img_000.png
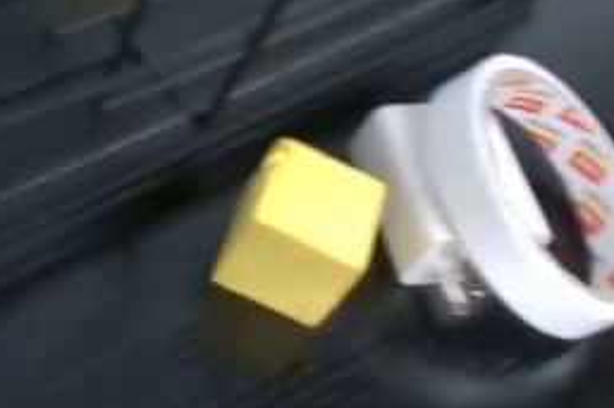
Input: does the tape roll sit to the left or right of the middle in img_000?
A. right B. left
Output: A
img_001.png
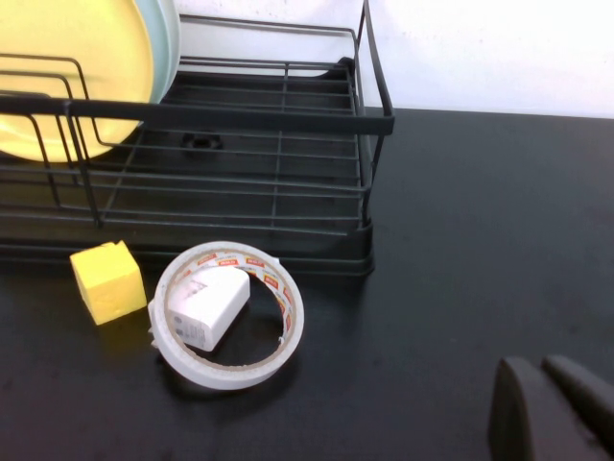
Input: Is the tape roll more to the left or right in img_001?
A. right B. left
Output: B
